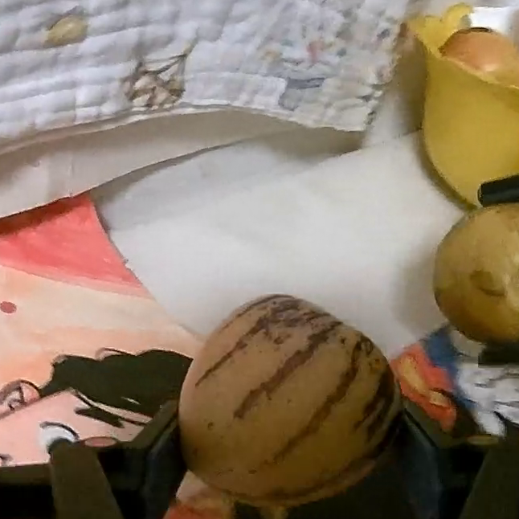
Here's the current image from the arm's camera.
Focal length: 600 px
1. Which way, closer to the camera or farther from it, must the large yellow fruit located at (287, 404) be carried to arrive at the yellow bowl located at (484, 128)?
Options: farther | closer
farther
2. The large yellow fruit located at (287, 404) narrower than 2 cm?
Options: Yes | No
No
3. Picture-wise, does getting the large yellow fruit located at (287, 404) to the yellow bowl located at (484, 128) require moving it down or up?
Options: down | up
up
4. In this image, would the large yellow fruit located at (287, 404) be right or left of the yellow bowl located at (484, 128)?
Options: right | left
left
